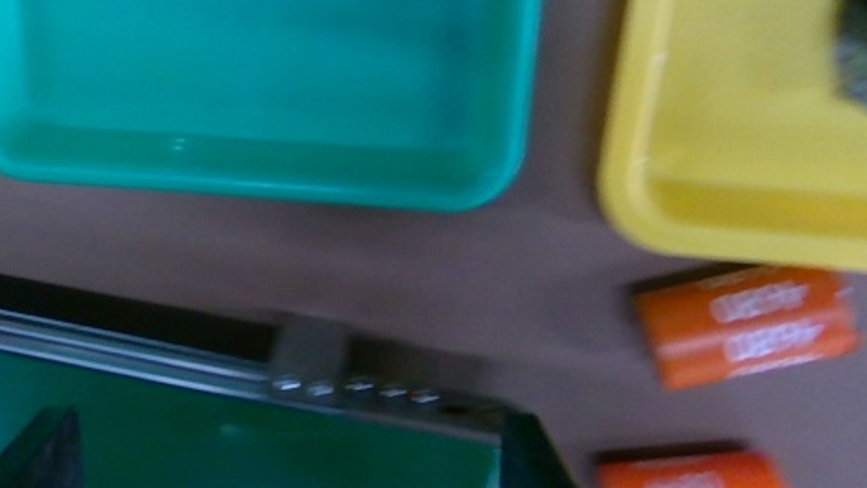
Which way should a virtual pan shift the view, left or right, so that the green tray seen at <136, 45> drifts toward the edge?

right

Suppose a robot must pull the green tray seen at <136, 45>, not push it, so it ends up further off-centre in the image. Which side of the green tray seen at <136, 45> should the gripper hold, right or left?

left

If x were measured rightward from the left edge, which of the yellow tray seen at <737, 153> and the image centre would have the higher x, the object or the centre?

the object

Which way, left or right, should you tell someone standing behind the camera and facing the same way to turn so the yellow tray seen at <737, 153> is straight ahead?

right

